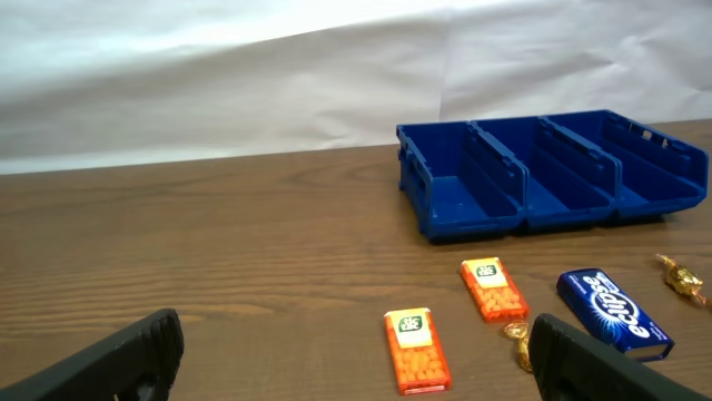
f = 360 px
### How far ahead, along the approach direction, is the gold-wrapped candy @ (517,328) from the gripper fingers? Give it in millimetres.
151 millimetres

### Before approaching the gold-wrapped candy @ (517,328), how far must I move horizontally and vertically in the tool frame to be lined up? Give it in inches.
right: 5.0 inches; down: 5.8 inches

